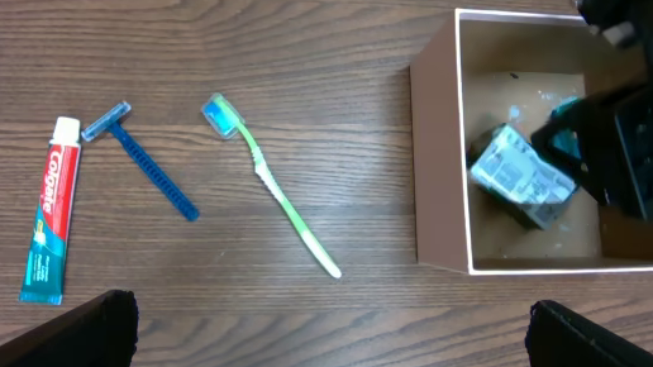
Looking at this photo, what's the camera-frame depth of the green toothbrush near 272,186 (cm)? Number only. 34.9
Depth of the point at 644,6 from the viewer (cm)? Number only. 19.7
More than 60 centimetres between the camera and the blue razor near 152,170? no
